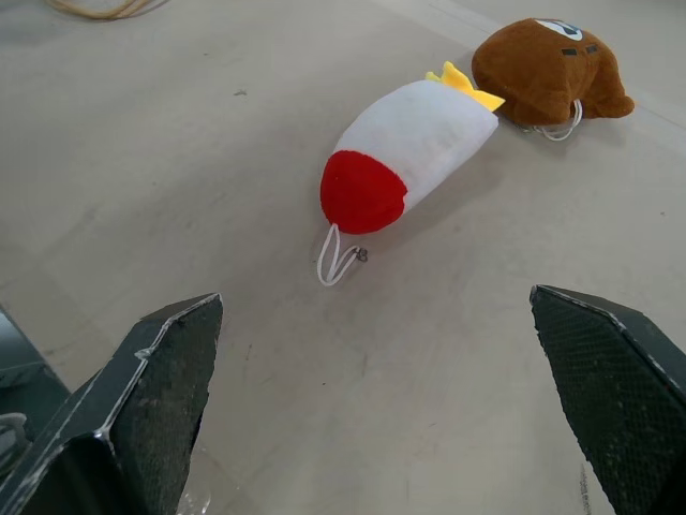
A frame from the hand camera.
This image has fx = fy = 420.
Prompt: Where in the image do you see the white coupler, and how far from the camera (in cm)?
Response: not found

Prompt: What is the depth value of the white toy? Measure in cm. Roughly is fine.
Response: 21 centimeters

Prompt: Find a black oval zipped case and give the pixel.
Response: not in view

